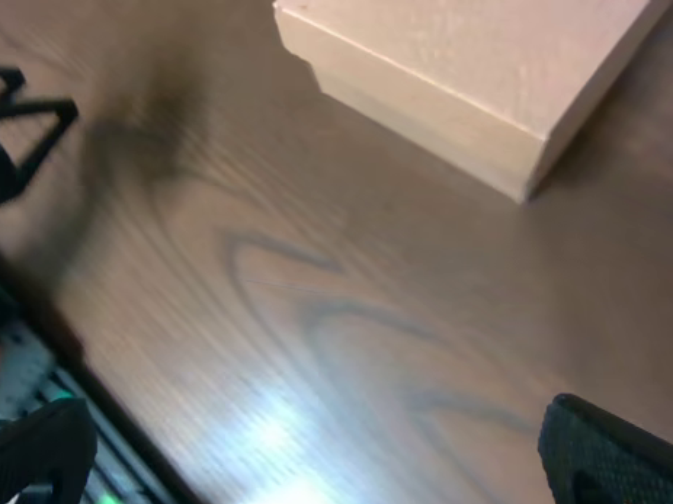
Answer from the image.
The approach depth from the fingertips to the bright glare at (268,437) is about 18.8 cm.
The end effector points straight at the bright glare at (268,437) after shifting 3.5 cm left and 19.2 cm down.
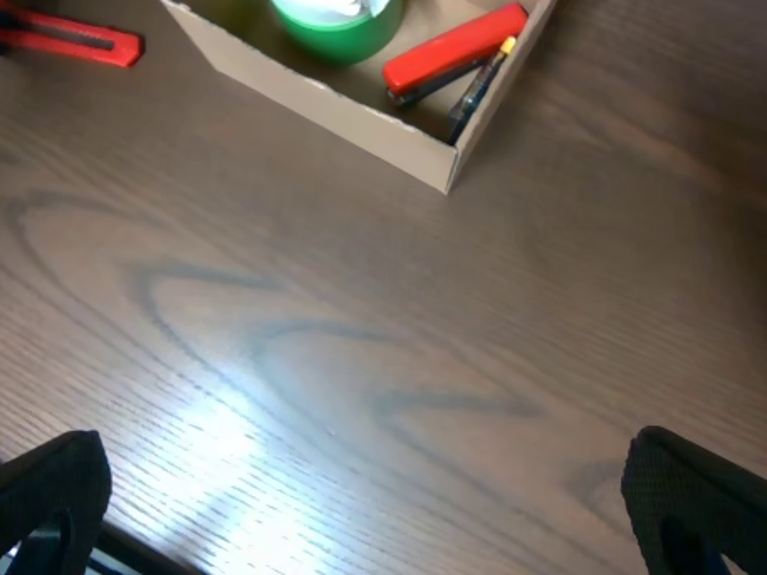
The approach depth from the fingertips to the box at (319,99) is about 25.2 cm.
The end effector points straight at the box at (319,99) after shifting 2.6 cm left and 3.1 cm up.
